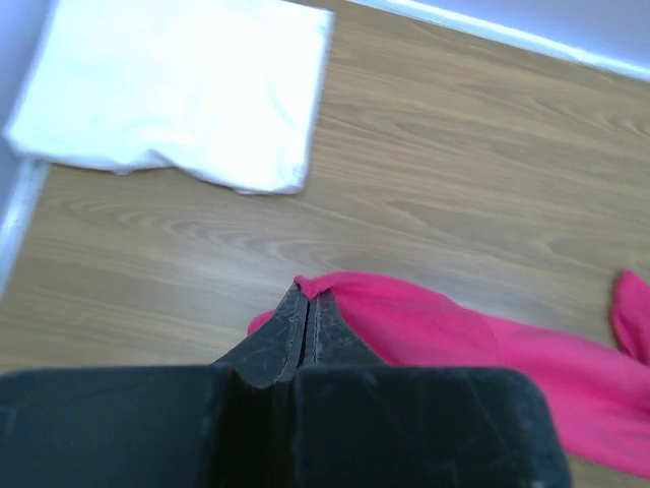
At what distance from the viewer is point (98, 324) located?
1.280 feet

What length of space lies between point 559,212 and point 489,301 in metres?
0.136

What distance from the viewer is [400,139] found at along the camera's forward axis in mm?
448

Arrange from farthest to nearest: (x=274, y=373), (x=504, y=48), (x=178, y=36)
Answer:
(x=504, y=48)
(x=178, y=36)
(x=274, y=373)

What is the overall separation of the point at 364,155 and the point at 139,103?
24.2 cm

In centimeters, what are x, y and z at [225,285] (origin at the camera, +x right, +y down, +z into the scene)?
(-10.4, 3.6, 40.6)

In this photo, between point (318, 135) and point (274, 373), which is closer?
point (274, 373)

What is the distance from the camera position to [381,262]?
0.424 metres

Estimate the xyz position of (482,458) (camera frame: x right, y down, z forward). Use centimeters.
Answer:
(1.2, 1.5, 2.9)

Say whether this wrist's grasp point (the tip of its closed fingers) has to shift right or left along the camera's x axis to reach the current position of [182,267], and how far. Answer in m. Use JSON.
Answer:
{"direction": "left", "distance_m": 0.143}

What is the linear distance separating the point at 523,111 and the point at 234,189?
1.149ft

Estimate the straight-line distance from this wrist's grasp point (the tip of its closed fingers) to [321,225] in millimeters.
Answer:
278

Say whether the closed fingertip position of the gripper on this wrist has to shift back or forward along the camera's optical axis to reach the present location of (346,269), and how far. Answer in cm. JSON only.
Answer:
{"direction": "forward", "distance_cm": 26.9}

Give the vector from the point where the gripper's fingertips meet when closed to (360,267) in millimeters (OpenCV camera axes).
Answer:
(40, 3, 272)

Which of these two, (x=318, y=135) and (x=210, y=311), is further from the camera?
(x=318, y=135)

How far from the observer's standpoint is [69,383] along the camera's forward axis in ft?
0.108

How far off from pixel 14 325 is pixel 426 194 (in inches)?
17.32

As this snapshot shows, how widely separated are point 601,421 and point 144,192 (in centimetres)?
53.8

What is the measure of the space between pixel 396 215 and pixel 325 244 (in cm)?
8.5

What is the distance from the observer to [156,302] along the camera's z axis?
0.398m

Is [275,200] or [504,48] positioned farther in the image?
[504,48]

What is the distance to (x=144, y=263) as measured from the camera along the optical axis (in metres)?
0.403

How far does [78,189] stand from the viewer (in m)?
0.409

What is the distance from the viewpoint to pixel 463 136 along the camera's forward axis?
0.456 m

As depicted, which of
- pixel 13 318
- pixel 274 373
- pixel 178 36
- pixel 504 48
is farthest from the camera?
pixel 504 48

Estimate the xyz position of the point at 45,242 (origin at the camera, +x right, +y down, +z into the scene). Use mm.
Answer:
(-286, -7, 398)

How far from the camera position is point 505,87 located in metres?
0.471
